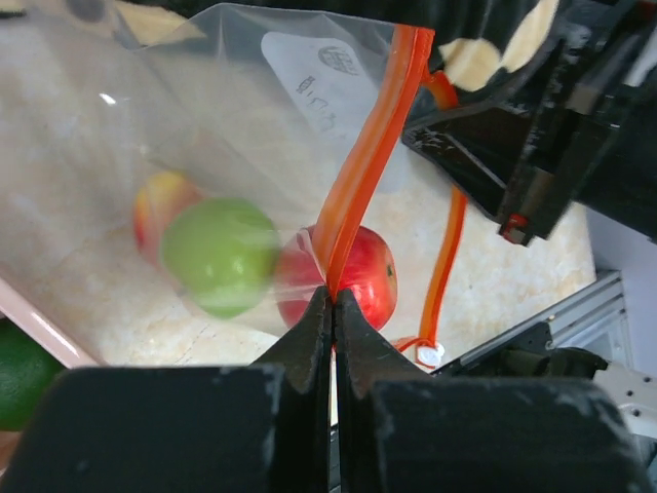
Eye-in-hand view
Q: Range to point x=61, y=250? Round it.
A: Approximately 34 cm.
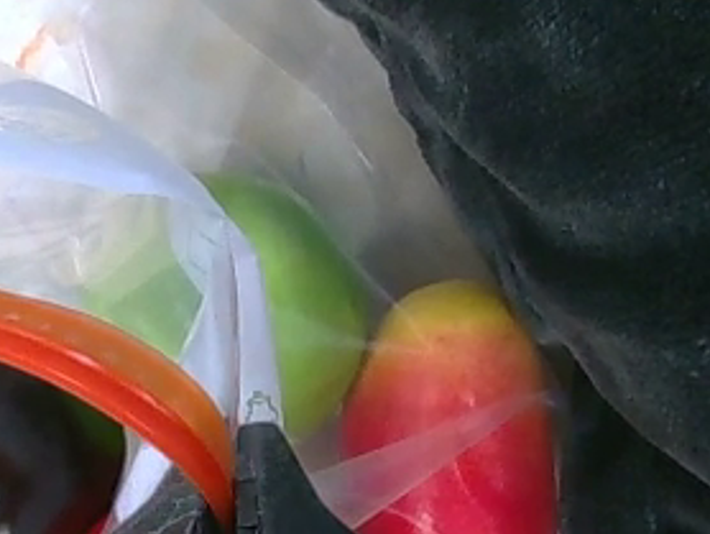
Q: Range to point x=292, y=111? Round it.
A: Approximately 31 cm.
